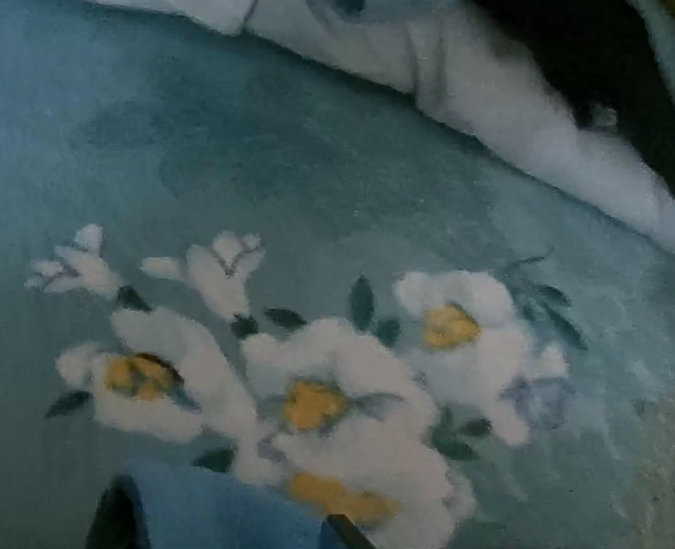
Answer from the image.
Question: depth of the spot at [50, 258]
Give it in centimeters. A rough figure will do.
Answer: About 21 cm from the camera.

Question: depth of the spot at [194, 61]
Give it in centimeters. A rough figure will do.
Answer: About 27 cm from the camera.

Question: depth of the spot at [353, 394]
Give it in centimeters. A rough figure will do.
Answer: About 24 cm from the camera.

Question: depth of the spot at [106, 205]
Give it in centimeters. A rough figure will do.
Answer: About 23 cm from the camera.

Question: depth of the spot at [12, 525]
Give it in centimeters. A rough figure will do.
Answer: About 17 cm from the camera.

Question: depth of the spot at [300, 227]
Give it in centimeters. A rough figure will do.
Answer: About 26 cm from the camera.

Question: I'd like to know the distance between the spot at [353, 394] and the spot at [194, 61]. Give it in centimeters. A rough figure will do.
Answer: Close to 16 cm.

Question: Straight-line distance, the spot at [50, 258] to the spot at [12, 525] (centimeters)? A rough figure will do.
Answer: 10 cm or so.

